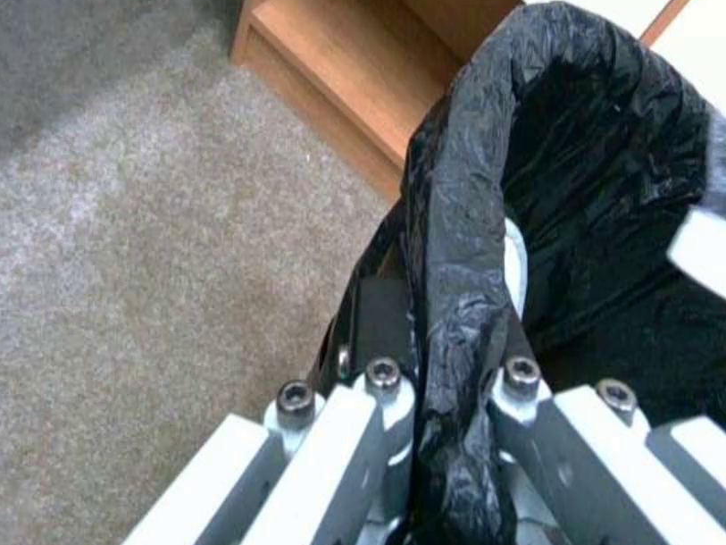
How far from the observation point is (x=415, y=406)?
0.096m

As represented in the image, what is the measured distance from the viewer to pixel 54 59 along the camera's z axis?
467mm

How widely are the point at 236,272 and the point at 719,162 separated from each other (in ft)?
1.333

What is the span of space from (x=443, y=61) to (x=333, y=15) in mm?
200

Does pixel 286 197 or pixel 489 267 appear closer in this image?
pixel 489 267

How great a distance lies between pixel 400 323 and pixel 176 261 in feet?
1.258

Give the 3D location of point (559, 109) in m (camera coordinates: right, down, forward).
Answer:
(0.085, -0.053, 0.183)

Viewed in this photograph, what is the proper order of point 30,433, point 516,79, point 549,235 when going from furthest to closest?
1. point 30,433
2. point 549,235
3. point 516,79

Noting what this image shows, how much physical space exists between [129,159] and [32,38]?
0.141 m

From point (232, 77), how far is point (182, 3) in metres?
0.107

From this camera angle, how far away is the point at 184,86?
534mm

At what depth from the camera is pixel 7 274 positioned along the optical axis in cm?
36.6

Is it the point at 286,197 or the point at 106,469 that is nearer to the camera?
the point at 106,469

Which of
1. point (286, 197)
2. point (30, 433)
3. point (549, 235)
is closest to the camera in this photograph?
point (549, 235)

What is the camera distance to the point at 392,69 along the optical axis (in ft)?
2.115

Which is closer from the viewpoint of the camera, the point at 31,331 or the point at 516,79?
the point at 516,79

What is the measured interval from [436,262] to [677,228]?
0.157 metres

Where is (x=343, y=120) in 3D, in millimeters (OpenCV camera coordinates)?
(-27, -154, 587)

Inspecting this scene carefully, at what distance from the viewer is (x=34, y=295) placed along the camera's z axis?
0.369 metres

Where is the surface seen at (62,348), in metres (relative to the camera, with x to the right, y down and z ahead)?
(-0.246, 0.047, 0.363)

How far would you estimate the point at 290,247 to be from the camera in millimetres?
511

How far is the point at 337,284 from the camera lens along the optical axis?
0.520 metres

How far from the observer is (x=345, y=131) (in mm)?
594
